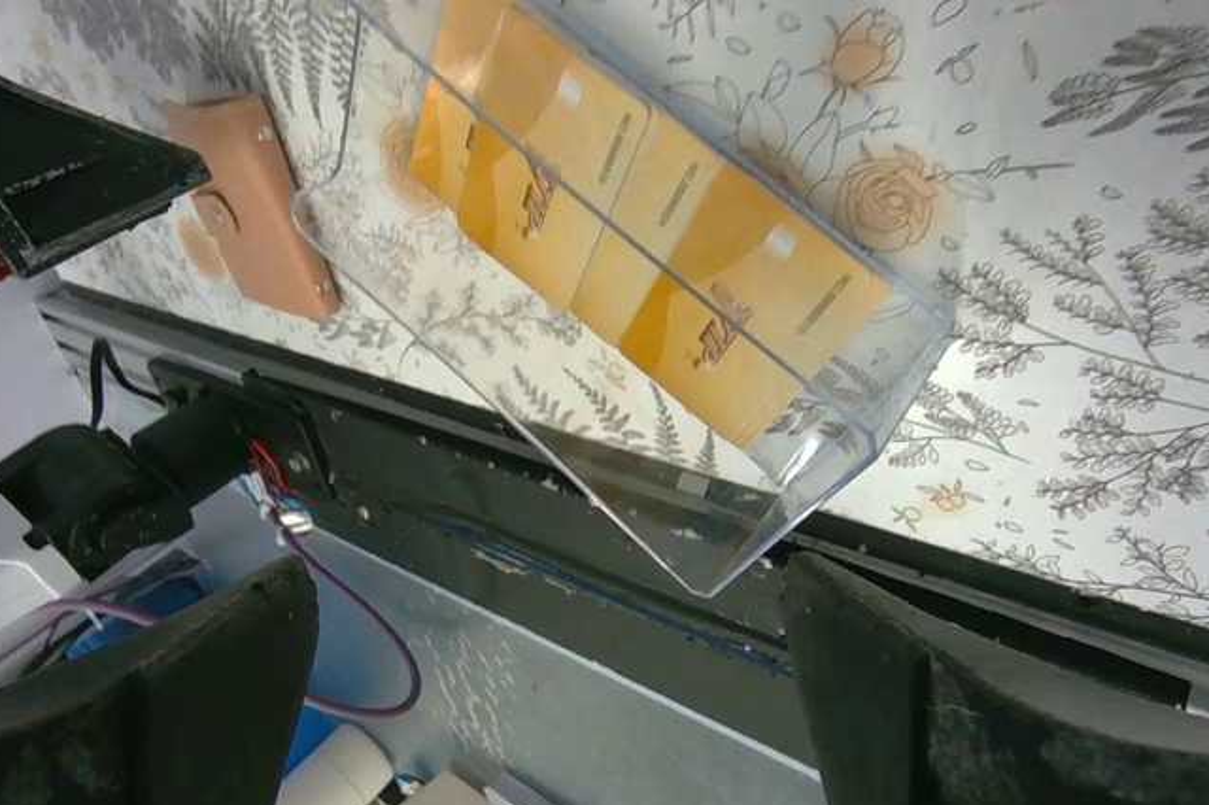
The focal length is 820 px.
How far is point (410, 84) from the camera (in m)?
0.31
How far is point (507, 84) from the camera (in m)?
0.27
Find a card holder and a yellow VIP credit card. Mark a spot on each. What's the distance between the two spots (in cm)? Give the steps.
Card holder: at (225, 131), depth ≈ 36.8 cm
Yellow VIP credit card: at (798, 293), depth ≈ 24.5 cm
Difference in the image plane ≈ 24.3 cm
Depth difference = 36.8 − 24.5 = 12.3 cm
Distance = √(difference in the image plane² + depth difference²) = √(24.3² + 12.3²) = 27.2 cm
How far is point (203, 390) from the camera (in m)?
0.56
